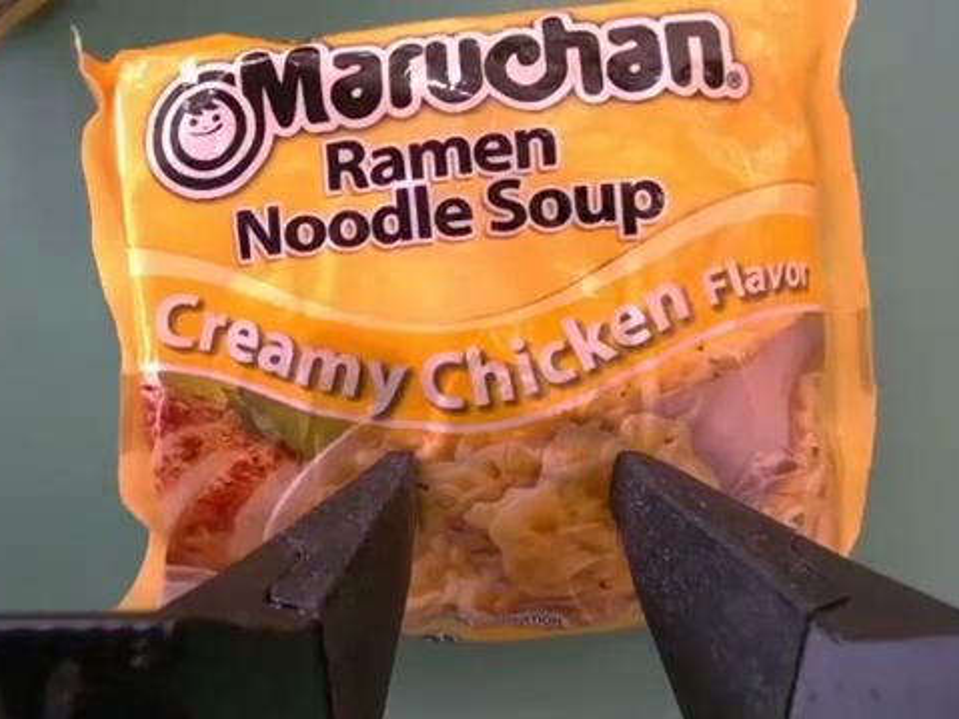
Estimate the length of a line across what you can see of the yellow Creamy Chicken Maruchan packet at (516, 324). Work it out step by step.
Physical size ≈ 12.1 cm
Endpoints: (123, 358), (868, 295)
Apparent size = √((868 - 123)² + (358 - 295)²) = 748 px
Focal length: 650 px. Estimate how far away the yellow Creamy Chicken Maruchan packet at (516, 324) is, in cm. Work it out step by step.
Depth = focal length · physical size / apparent size = 650 · 12.1 / 748 = 10.5 cm
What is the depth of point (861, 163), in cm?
12.2
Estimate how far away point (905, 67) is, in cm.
12.0
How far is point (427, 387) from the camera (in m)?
0.098
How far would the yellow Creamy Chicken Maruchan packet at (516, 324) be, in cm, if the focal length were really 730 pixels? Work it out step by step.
Depth = focal length · physical size / apparent size = 730 · 12.1 / 748 = 11.8 cm
